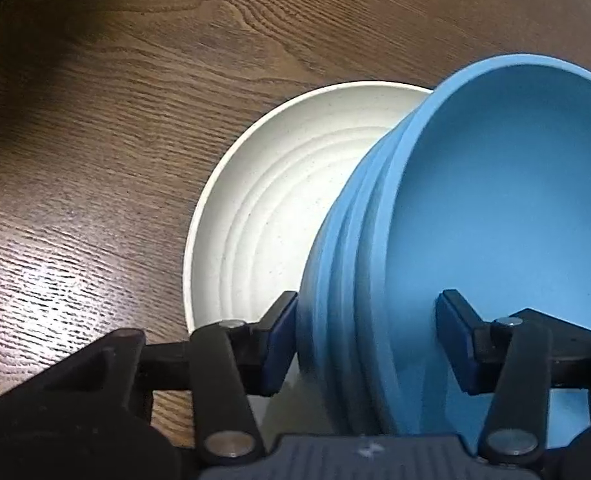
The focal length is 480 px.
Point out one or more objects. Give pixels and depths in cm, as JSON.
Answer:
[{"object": "cream-white plate", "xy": [272, 206], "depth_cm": 21.4}, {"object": "blue ribbed bowl", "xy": [543, 226], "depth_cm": 17.0}]

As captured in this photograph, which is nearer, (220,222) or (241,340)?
(241,340)

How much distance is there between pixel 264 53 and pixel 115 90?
8.4cm

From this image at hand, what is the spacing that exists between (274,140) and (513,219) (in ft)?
0.349

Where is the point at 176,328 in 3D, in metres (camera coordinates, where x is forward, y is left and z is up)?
(0.210, 0.054, -0.040)

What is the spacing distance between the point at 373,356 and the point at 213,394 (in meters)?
0.036

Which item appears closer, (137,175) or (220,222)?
(220,222)

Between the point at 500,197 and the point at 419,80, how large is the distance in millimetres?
134

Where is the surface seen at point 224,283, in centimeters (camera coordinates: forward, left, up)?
(19.5, 2.9, -1.8)

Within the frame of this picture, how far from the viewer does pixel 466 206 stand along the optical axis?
16.4 centimetres

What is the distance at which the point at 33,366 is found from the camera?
7.48 inches

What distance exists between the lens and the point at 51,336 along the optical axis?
195mm

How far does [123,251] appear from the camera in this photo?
212mm

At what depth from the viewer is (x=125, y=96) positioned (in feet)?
0.745

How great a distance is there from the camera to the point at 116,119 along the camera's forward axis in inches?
8.80

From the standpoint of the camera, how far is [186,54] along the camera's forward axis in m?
0.240

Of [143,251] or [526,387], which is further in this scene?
[143,251]

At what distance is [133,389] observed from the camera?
8.3cm
